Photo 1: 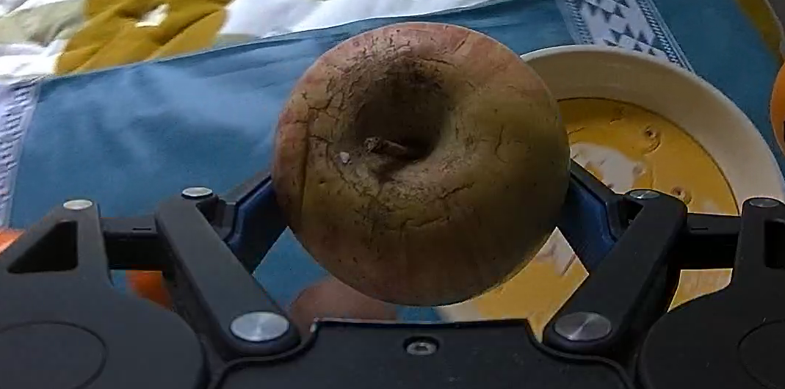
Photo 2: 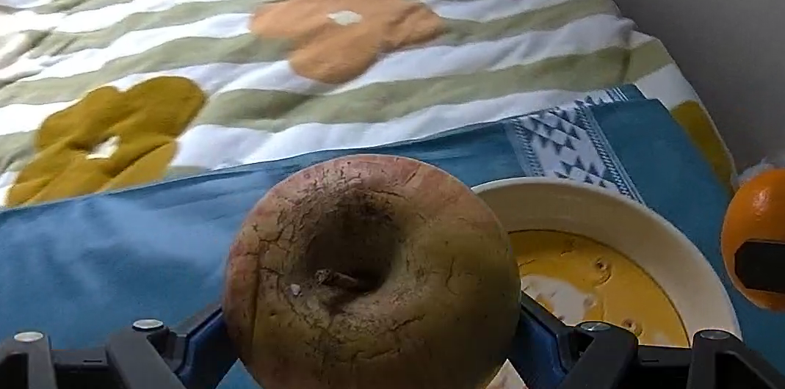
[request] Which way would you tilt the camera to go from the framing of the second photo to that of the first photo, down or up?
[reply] down
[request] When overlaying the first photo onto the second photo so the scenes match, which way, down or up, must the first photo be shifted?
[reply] down
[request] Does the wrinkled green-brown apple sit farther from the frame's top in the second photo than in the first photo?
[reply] yes
